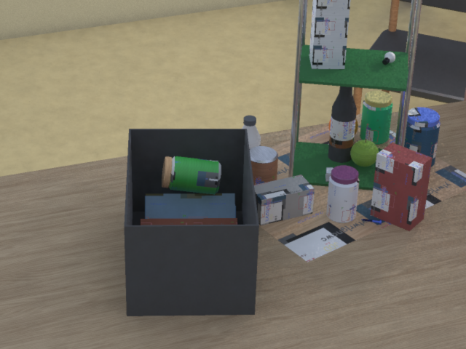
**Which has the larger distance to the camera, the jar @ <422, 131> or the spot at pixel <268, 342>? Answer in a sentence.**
Of the jar @ <422, 131> and the spot at pixel <268, 342>, the one sitting further away is the jar @ <422, 131>.

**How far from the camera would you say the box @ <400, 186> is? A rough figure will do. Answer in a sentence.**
The distance between the camera and the box @ <400, 186> comes out to 8 ft.

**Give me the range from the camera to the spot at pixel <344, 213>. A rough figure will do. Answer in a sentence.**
The spot at pixel <344, 213> has a depth from the camera of 9 ft.

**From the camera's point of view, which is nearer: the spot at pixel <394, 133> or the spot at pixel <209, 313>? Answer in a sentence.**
Measured from the camera, the closer of the spot at pixel <394, 133> and the spot at pixel <209, 313> is the spot at pixel <209, 313>.

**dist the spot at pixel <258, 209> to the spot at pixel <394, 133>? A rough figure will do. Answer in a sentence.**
A straight line from the spot at pixel <258, 209> to the spot at pixel <394, 133> would be 2 ft long.

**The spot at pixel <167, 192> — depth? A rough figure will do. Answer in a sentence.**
The z-distance from the camera to the spot at pixel <167, 192> is 9 ft.

